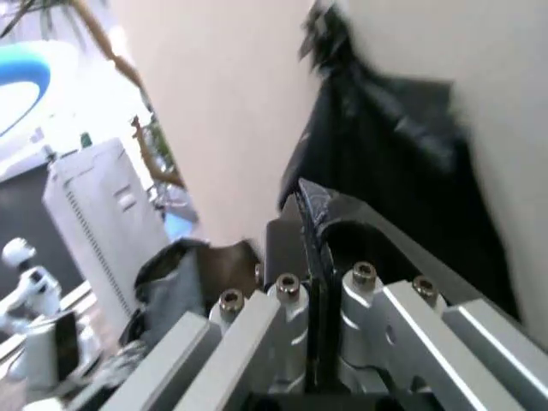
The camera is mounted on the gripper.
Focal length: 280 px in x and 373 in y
Would you say the spot at (98,253) is behind the spot at (494,264), depth-wise, from the camera's view? Yes or no? -> Yes.
Could you tell me how far apart the spot at (436,135) and the spot at (494,264) really are? A rough figure will do. -> 136 mm.
The spot at (230,114) is how far from the camera? A rough figure will do. -> 601 mm.
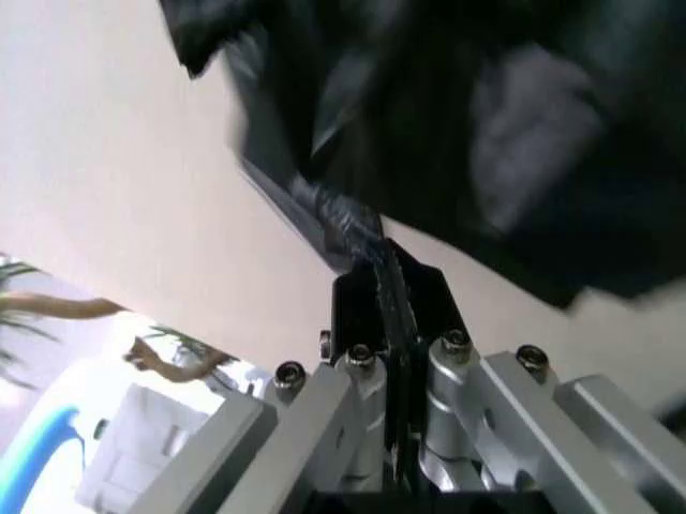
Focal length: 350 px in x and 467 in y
Would you say the spot at (137,449) is behind the spot at (179,250), depth-wise, from the camera's view? Yes or no? -> Yes.
Could you tell me how far apart the spot at (137,449) and the spot at (195,208) really are? A rough figure will do. -> 902 mm.
The spot at (63,45) is how far from the camera? A rough figure will do. -> 373 mm.
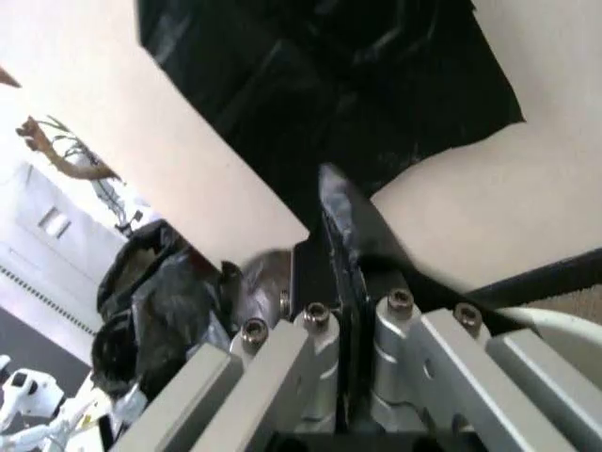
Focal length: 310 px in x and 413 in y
Would you say the spot at (292,119) is behind the spot at (88,228), depth-wise, from the camera's view? Yes or no? -> No.
Could you tell me how far apart the bag at (340,104) and the spot at (292,119) really are? A rough figure will do. -> 67 mm.
The bag at (340,104) is how far from the camera? A rough figure will do. -> 400 mm.
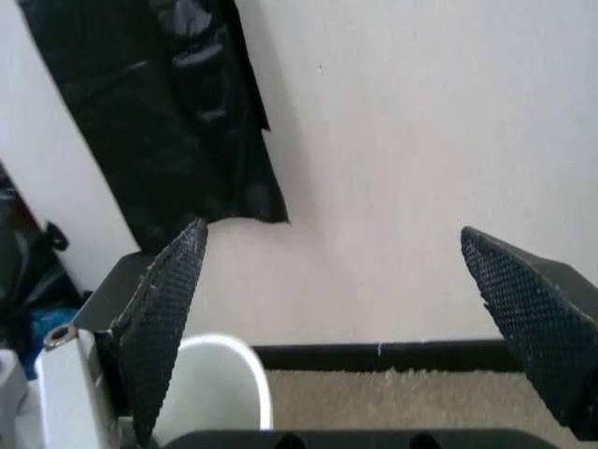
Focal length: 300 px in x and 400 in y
Would you say the spot at (473,400) is behind the spot at (351,27), depth-wise, from the camera's view? Yes or no? -> Yes.
Could you tell me how far apart the spot at (473,400) and the bin at (228,383) really are? A rough figure will do. -> 420 mm.
The bin at (228,383) is how far from the camera? A rough figure will do. -> 387 mm.
